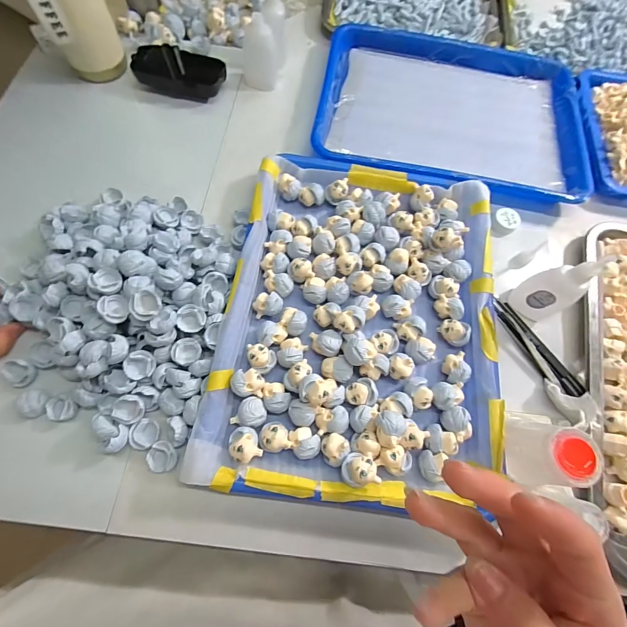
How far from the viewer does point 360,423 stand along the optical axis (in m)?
0.269

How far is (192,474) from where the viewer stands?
240 millimetres

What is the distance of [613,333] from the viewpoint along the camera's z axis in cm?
32.3

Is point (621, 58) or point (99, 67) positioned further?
point (621, 58)

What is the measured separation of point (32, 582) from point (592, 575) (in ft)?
1.286

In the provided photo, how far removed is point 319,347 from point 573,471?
0.671ft

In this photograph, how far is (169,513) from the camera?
0.258 metres

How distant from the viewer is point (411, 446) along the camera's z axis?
26.3 cm

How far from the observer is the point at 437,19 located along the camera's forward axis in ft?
1.562

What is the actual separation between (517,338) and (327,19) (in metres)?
0.508

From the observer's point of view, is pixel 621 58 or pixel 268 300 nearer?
pixel 268 300

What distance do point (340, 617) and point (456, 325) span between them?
267 mm

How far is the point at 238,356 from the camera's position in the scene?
0.289 metres

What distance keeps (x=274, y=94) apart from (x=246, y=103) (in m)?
0.042

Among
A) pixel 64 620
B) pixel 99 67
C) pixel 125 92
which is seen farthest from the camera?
pixel 125 92

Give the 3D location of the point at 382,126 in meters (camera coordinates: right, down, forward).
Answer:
(0.088, -0.238, 0.408)

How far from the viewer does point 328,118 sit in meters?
0.397

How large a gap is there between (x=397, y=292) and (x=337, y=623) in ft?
0.937

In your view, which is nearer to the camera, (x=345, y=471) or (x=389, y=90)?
(x=345, y=471)

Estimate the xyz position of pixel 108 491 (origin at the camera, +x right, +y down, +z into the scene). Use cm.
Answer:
(-16.6, 14.4, 25.9)

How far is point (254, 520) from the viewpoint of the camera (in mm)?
260

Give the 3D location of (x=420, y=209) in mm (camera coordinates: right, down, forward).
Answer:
(118, -115, 353)

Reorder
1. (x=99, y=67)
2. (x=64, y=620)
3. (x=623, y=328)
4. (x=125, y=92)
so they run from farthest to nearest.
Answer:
(x=125, y=92), (x=99, y=67), (x=623, y=328), (x=64, y=620)
